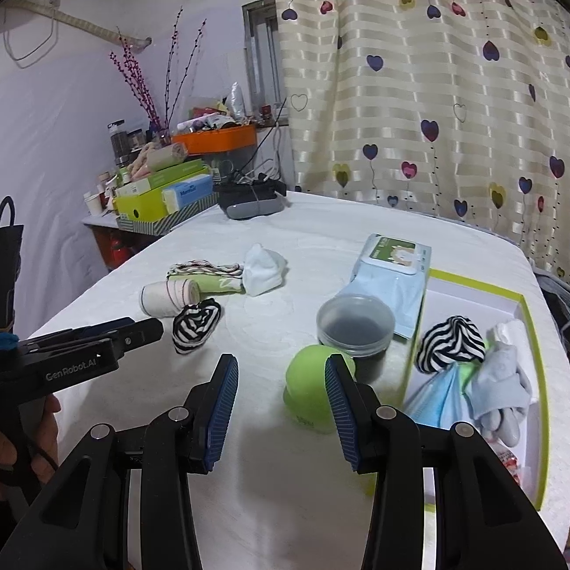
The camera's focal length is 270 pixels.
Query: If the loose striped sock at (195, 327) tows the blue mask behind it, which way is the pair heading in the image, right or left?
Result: left
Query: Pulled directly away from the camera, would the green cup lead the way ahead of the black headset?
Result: no
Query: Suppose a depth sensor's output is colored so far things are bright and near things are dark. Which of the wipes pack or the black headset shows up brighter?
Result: the black headset
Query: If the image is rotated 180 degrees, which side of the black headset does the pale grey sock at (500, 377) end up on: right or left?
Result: left
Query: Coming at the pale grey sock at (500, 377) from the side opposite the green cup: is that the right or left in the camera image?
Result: right
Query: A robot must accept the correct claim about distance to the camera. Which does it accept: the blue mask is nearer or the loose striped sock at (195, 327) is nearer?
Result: the blue mask is nearer
